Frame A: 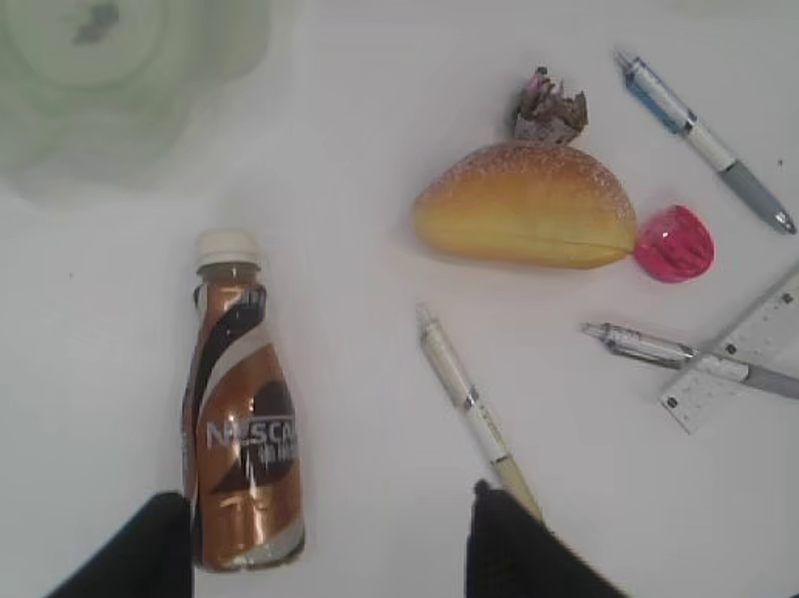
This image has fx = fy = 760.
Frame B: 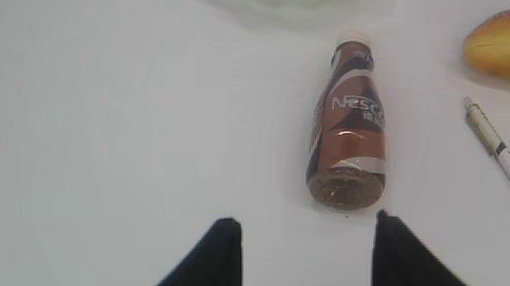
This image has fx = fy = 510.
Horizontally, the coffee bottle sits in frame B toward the right.
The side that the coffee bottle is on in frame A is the left.
